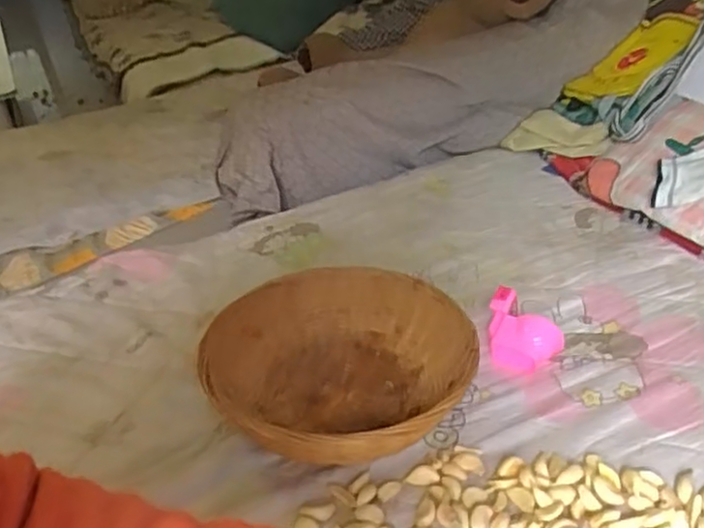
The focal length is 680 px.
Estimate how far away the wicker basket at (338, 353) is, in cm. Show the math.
Edge pixels: (196, 362), (479, 362)
Actual size ≈ 26.9 cm
Apparent size = 479 - 196 = 283 px
Distance from the camera = focal length × actual size / apparent size = 680 × 26.9 / 283 = 64.6 cm
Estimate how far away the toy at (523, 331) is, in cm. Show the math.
Edge pixels: (513, 288), (513, 372)
Actual size ≈ 8.4 cm
Apparent size = 372 - 288 = 84 px
Distance from the camera = focal length × actual size / apparent size = 680 × 8.4 / 84 = 68.0 cm
